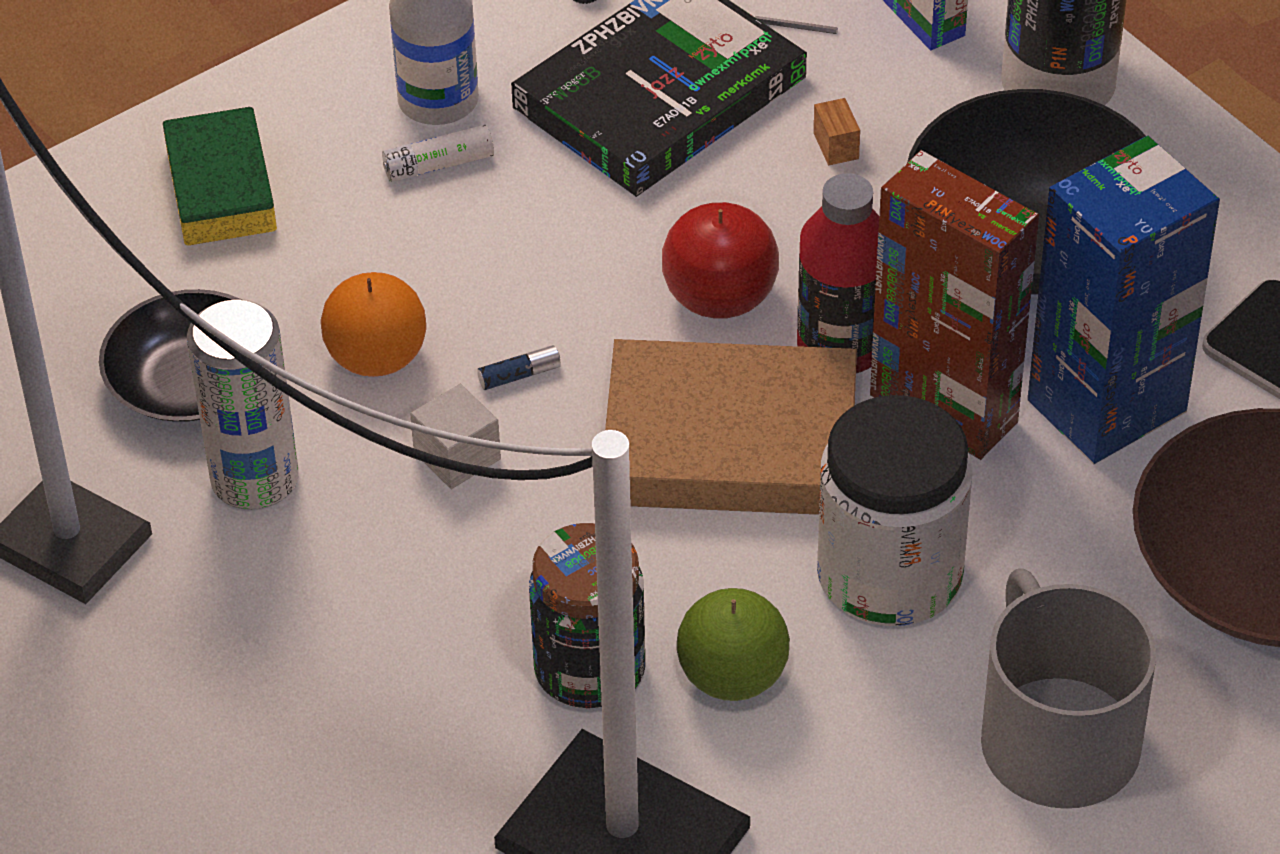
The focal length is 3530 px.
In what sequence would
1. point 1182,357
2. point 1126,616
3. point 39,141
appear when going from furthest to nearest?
point 1182,357 → point 1126,616 → point 39,141

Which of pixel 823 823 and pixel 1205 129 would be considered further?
pixel 1205 129

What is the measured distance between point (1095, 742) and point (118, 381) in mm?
647

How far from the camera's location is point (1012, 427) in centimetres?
213.6

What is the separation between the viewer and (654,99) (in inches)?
90.33

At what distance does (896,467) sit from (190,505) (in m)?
0.435

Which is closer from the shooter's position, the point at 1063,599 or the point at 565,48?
the point at 1063,599

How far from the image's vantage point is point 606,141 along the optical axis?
2.269m

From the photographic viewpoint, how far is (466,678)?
201.9 centimetres

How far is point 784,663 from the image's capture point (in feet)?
6.515

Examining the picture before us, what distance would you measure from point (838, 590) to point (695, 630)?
0.334ft

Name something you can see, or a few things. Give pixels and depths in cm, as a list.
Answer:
- battery (519, 367): 215.8 cm

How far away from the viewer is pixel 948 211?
2.005 metres

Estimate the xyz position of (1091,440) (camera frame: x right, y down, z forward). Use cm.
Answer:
(26.9, 0.8, 210.5)

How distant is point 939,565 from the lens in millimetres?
2002

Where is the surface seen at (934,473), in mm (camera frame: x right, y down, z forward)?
(164, 26, 1963)

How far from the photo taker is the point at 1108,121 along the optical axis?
88.08 inches

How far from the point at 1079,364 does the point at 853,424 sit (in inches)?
6.60
